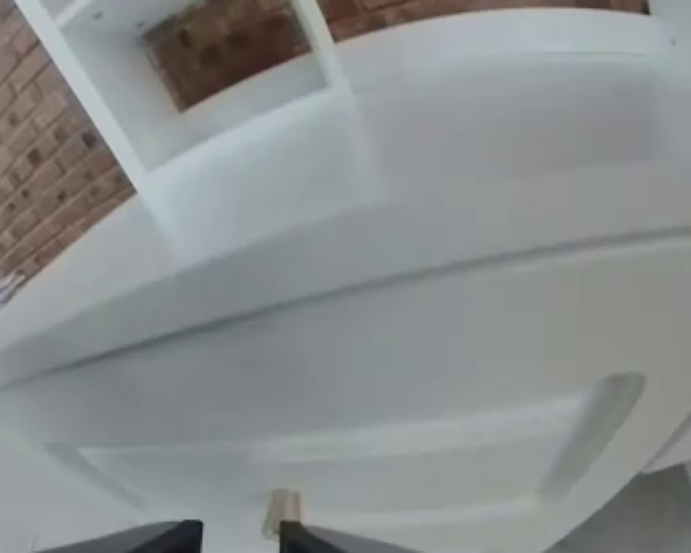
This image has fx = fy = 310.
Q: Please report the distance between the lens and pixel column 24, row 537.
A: Depth: 49.3 centimeters.
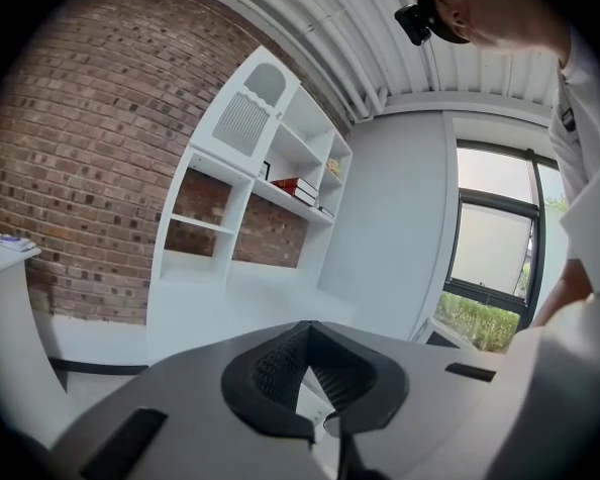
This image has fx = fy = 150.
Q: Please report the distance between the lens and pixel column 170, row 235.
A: Depth: 65.7 centimeters.
